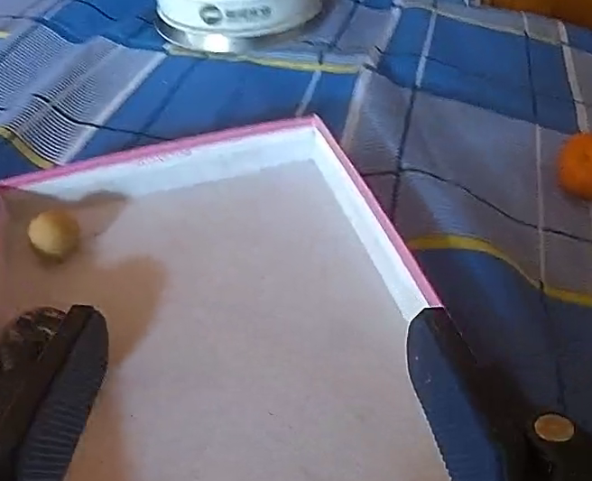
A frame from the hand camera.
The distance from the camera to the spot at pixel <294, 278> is 0.270 m.
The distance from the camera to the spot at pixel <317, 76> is 0.398 m.
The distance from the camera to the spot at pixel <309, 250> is 0.282 m.
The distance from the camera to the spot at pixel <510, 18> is 0.497 m.
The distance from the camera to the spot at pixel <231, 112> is 0.369 m.
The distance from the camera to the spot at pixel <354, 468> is 0.206 m.
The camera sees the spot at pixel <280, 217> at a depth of 0.296 m.
